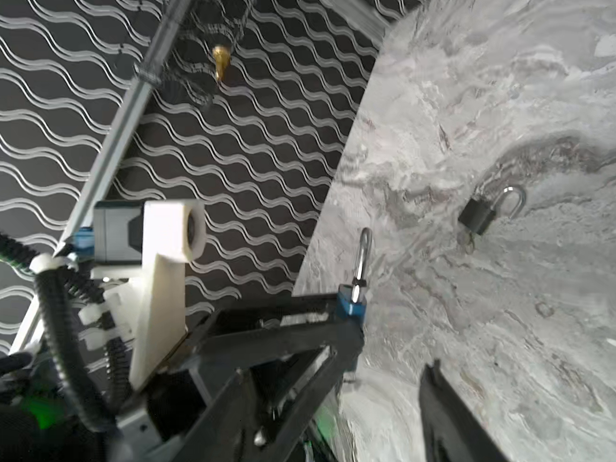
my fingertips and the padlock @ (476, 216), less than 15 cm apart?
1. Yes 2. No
2. No
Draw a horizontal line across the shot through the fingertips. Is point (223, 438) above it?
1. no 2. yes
1. no
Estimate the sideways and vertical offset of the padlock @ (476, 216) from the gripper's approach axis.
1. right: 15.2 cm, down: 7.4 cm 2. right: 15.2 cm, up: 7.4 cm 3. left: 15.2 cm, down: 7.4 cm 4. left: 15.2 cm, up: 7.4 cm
1. right: 15.2 cm, down: 7.4 cm
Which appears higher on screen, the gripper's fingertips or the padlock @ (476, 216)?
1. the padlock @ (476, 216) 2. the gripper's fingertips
1. the padlock @ (476, 216)
